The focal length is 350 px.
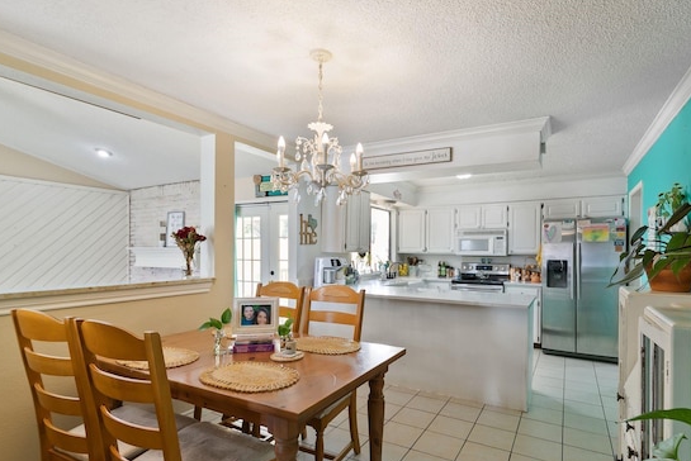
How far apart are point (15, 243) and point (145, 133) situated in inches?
87.3

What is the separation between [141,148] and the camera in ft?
14.2

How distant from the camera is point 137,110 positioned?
2.55m

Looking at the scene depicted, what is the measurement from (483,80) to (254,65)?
141 centimetres

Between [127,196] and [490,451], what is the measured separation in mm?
5881

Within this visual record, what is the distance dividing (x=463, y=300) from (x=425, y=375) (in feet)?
2.69

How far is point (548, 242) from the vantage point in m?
4.55

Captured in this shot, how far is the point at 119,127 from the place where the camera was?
3.86m

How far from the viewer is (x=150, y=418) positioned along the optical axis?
1732 millimetres

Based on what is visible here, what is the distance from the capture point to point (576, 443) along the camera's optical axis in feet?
7.41

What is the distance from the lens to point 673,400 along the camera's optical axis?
0.79m

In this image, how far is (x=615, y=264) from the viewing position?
13.4ft

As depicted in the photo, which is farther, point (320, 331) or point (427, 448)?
point (320, 331)

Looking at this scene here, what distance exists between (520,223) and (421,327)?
9.32ft

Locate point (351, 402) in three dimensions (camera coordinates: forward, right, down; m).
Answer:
(2.11, 0.05, 1.05)

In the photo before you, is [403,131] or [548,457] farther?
[403,131]

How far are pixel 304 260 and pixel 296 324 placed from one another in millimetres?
1544

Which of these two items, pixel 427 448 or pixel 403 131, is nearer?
pixel 427 448

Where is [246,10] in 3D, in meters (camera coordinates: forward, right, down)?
(1.66, -0.44, -0.99)

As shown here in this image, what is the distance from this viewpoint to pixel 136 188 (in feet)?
18.4

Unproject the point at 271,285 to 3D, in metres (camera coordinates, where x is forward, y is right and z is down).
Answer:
(2.64, -0.54, 0.42)

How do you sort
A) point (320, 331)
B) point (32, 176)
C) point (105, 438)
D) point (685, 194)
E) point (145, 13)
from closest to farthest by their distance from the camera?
point (105, 438), point (145, 13), point (685, 194), point (320, 331), point (32, 176)

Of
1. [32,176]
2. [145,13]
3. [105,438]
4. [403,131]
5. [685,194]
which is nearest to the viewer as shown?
[105,438]
